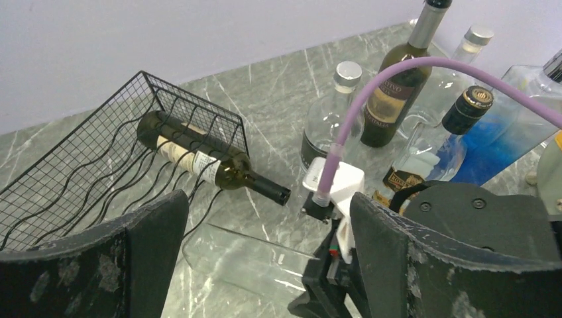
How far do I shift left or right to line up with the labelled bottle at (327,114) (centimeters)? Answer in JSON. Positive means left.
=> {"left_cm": -7.1}
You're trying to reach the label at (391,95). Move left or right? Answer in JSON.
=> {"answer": "right"}
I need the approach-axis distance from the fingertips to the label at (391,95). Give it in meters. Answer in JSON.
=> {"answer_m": 0.287}
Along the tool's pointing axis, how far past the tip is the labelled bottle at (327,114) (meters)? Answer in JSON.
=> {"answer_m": 0.234}
